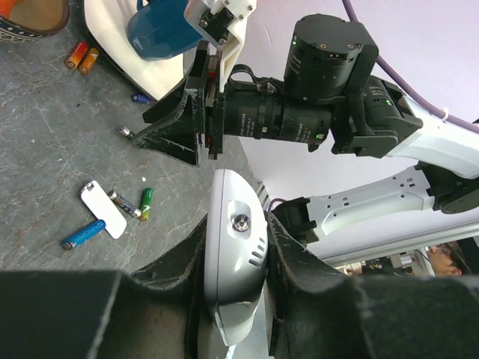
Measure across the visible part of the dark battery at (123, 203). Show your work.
Actual size ≈ 4.1 cm
Opposite edges: (109, 192), (139, 216)
Apparent size = √((139 − 109)² + (216 − 192)²) = 38 px
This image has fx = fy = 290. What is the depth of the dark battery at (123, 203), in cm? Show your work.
Distance from the camera = focal length × actual size ÷ apparent size = 290 × 4.1 ÷ 38 = 31.3 cm
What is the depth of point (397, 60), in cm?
70.9
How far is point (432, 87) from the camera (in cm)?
71.0
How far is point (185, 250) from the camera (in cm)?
9.6
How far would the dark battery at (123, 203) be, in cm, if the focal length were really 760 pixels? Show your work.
Distance from the camera = focal length × actual size ÷ apparent size = 760 × 4.1 ÷ 38 = 82.0 cm
